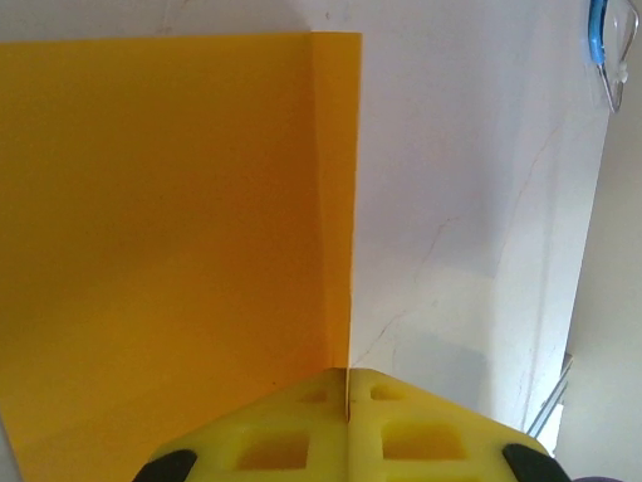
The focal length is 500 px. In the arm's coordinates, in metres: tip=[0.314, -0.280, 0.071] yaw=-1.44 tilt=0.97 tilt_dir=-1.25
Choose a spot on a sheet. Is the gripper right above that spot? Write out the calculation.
Sheet: at (141, 224)
Where the gripper would land: (184, 322)
Gap right in the picture ≈ -0.007 m
Gap up in the picture ≈ 0.028 m
Picture right, in the arm's axes = (cos(yaw), sin(yaw)) = (cos(-1.44), sin(-1.44)) = (0.130, -0.991)
Picture up, in the arm's axes = (-sin(yaw), cos(yaw)) = (0.991, 0.130)
Move = gap right × picture right + gap up × picture up = -0.007 × (0.130, -0.991) + 0.028 × (0.991, 0.130) = (0.027, 0.011) m
Goal = tip + move = (0.314, -0.280) + (0.027, 0.011) = (0.341, -0.269) m
Distance to move = √(0.027² + 0.011²) = 0.029 m
Lined up (within 0.02 m)? 0.029 ≥ 0.02, so no
